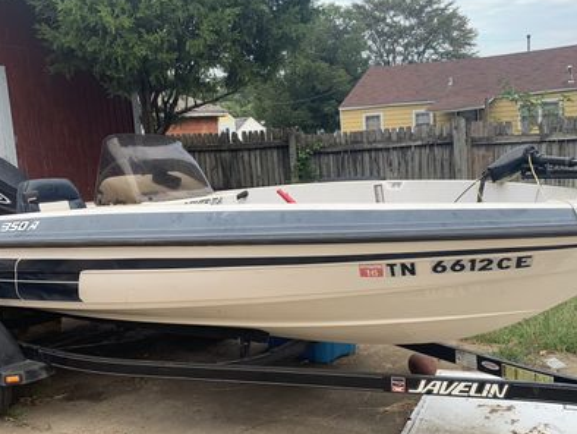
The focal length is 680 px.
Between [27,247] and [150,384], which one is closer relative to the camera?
[27,247]

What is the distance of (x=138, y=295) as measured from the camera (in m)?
3.54

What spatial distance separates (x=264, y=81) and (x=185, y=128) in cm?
1676

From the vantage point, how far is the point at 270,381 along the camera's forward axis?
3489 millimetres

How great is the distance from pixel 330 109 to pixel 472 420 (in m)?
35.2

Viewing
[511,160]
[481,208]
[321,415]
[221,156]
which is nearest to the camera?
[481,208]

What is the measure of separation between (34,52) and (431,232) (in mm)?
7115

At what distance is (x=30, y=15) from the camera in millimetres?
8460

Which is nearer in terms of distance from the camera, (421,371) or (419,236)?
(419,236)

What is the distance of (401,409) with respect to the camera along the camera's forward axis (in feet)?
12.9

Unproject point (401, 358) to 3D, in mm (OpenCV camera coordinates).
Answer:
(816, 1015, 4803)

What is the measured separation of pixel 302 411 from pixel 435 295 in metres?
1.44

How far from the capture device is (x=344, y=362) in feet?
15.3

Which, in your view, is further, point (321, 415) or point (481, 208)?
point (321, 415)

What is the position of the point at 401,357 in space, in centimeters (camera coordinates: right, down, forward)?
(82, 101, 484)

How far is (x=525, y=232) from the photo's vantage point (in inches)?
106

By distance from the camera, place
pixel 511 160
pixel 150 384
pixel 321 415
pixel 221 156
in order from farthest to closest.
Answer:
pixel 221 156 > pixel 150 384 > pixel 321 415 > pixel 511 160

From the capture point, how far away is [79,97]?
9.13 metres

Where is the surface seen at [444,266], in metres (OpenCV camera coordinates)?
(0.67, 0.21, 2.88)

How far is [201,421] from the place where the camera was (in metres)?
3.99

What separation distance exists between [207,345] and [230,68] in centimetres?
404

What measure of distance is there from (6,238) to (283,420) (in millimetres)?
1893

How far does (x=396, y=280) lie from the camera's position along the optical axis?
2972 mm
